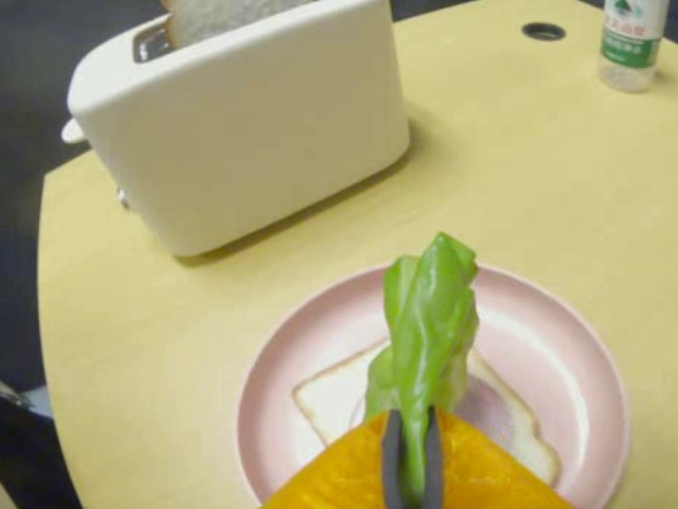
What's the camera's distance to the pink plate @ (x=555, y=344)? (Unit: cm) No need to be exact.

24cm

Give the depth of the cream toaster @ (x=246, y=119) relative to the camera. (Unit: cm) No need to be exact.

27cm

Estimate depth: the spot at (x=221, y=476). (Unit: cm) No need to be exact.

25cm

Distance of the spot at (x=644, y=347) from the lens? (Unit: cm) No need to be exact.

24cm

